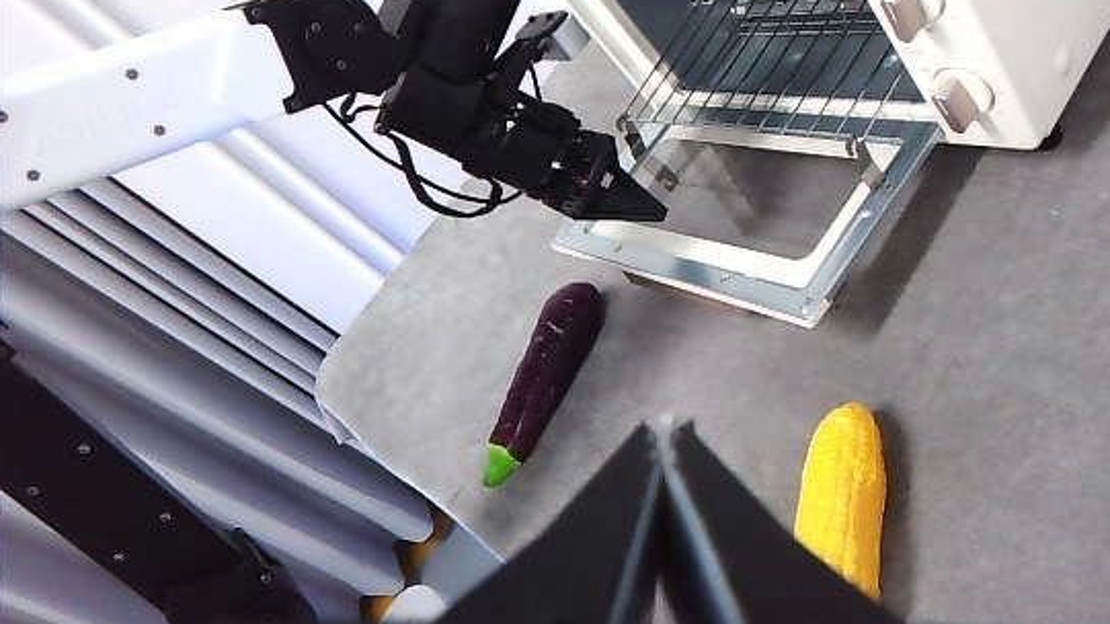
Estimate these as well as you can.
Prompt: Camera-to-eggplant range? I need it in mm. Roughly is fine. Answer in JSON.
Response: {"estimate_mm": 682}

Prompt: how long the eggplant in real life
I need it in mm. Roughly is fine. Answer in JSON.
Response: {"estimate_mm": 166}

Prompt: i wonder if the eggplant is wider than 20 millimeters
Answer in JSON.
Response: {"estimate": true}

